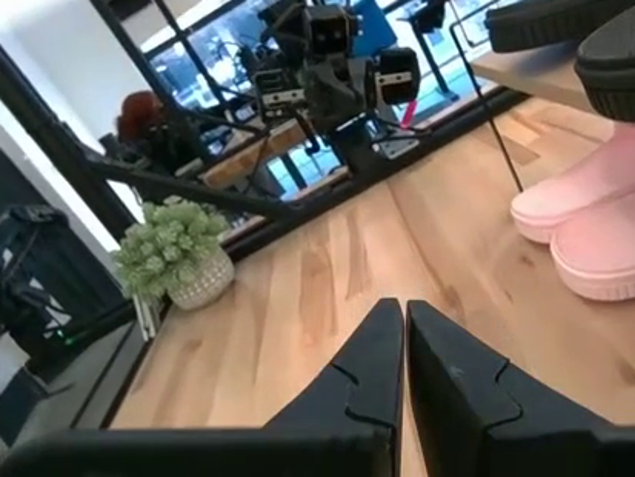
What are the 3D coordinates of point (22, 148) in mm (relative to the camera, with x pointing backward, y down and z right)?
(-3473, -593, -1932)

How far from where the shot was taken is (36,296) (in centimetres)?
84.9

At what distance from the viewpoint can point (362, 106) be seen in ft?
1.770

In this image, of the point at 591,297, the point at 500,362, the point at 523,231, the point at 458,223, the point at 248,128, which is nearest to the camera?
the point at 500,362

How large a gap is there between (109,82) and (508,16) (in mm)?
3769

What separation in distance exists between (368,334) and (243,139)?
1982 mm

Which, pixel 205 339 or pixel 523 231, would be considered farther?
pixel 205 339

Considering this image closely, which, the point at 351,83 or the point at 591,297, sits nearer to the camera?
the point at 591,297

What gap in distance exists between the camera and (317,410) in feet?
0.202

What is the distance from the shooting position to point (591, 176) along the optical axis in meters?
0.379

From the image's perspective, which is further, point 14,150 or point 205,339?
point 14,150

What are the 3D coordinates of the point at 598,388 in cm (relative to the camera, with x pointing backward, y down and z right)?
(-26.0, 8.3, 15.5)

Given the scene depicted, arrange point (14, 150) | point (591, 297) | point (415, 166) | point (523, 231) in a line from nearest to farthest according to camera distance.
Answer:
point (591, 297), point (523, 231), point (415, 166), point (14, 150)

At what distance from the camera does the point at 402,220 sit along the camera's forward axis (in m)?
0.588

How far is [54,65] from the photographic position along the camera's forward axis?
11.735 ft

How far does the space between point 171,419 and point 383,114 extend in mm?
401

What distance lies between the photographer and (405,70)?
565mm

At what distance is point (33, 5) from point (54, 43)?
0.259m

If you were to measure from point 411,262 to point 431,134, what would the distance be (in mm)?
324

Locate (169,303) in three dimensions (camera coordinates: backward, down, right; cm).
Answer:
(-76.4, 9.7, -21.6)

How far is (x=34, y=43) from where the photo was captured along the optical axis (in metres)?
3.546

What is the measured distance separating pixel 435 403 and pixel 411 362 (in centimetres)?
1.5

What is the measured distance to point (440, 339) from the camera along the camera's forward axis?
8.2 centimetres
